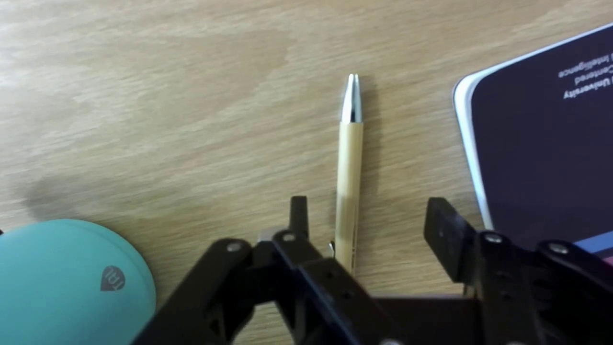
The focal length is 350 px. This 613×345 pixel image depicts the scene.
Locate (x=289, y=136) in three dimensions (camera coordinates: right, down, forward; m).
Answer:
(-0.008, -0.019, 0.172)

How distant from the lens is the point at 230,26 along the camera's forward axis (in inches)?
6.30

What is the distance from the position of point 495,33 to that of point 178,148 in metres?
0.158

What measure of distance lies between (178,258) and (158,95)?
8.6 centimetres

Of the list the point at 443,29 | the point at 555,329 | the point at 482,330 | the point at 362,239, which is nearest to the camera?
the point at 482,330

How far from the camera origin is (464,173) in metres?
0.175

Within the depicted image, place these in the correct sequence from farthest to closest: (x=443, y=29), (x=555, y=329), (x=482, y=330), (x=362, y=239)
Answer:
(x=362, y=239), (x=443, y=29), (x=555, y=329), (x=482, y=330)

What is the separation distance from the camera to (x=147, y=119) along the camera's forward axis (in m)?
0.171

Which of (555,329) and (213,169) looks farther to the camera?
(213,169)

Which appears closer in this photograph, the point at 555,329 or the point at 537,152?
the point at 555,329

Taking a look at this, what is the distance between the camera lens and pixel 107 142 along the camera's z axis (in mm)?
174

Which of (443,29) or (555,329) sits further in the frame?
(443,29)

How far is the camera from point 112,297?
0.515ft

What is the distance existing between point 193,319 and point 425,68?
0.465 ft

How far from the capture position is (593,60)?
153 millimetres

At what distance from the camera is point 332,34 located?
16.0 centimetres

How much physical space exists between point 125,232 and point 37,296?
0.185ft

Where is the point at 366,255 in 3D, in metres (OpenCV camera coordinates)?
(0.032, 0.043, 0.187)

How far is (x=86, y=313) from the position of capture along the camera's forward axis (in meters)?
0.142

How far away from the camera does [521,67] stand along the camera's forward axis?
0.503 ft

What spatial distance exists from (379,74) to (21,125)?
175 mm

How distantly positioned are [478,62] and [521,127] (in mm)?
36

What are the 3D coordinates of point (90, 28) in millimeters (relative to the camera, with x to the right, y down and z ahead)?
(-99, -67, 161)
